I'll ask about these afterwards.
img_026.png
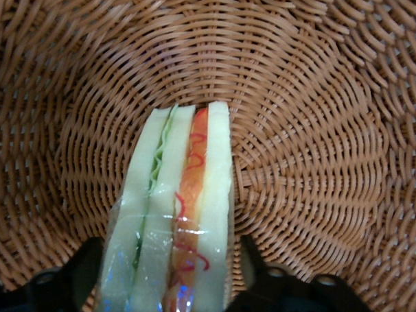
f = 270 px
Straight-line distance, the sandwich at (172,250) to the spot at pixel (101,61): 4.8 inches.
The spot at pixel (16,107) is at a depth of 5.9 inches.
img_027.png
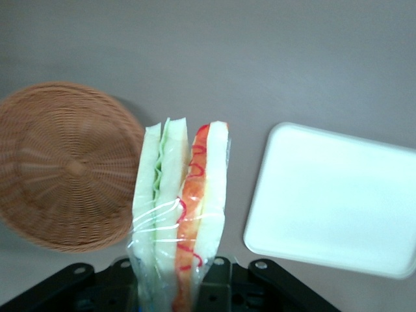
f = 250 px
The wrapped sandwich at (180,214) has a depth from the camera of 4.5 inches.
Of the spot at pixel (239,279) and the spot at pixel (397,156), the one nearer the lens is the spot at pixel (239,279).
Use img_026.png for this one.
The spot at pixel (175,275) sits 3.9 inches from the camera.
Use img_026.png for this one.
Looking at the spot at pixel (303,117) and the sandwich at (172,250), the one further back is the spot at pixel (303,117).
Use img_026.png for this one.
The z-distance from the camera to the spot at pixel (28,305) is 3.6 inches.
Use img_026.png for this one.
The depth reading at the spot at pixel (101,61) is 6.4 inches.
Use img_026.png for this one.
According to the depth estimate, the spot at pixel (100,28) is 6.1 inches from the camera.
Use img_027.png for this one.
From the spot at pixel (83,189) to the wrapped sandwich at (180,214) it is 16.4 inches.
